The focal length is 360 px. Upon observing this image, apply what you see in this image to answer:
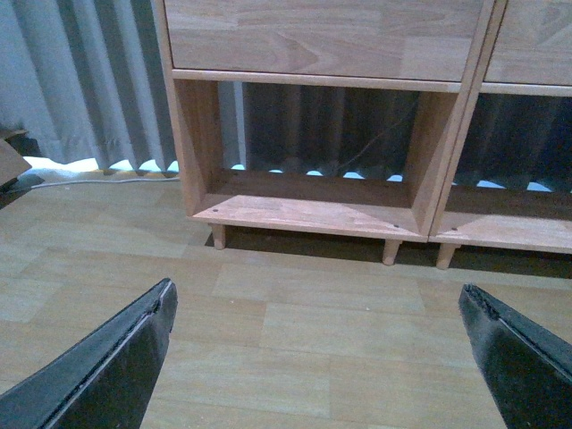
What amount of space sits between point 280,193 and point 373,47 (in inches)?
18.86

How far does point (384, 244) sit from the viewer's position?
3.011ft

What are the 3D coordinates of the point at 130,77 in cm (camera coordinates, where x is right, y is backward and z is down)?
(-48.5, -110.5, -44.4)

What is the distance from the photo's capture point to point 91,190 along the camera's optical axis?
1175mm

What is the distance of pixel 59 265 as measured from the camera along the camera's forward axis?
90.4 centimetres

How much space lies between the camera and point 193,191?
2.975 feet

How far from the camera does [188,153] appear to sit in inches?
33.31

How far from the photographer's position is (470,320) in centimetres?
9.8

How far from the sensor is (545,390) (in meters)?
0.07

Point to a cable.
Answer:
(89, 181)

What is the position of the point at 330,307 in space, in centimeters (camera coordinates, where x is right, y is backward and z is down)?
(10.2, -81.7, 20.0)

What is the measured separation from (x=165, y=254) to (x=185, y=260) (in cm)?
6.1

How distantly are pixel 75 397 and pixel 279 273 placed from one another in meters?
0.84

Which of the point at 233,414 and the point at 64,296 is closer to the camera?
the point at 233,414

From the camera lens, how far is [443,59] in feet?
2.11

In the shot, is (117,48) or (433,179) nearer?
(433,179)

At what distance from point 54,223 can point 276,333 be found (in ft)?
2.45

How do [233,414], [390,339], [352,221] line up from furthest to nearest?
[352,221] > [390,339] > [233,414]
